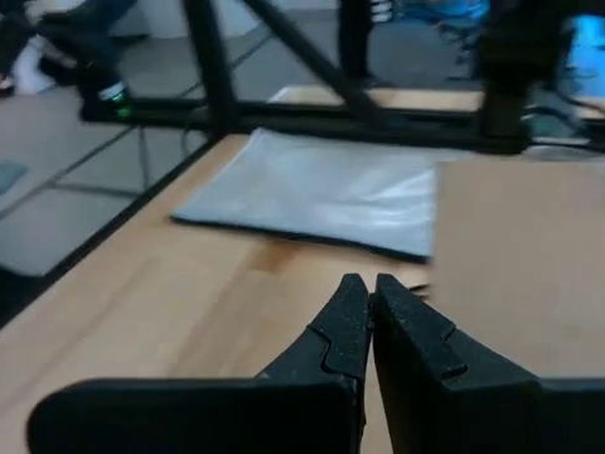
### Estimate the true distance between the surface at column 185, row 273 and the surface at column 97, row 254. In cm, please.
As the crow flies, the surface at column 185, row 273 to the surface at column 97, row 254 is 10 centimetres.

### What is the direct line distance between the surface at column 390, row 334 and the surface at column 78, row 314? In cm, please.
distance from the surface at column 390, row 334 to the surface at column 78, row 314 is roughly 34 centimetres

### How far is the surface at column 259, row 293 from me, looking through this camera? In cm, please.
The distance between the lens and the surface at column 259, row 293 is 34 centimetres.

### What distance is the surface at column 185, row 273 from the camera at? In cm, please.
The camera depth at the surface at column 185, row 273 is 37 centimetres.

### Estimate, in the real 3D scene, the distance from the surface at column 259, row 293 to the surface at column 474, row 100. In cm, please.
Taking depth into account, the surface at column 259, row 293 and the surface at column 474, row 100 are 43 centimetres apart.

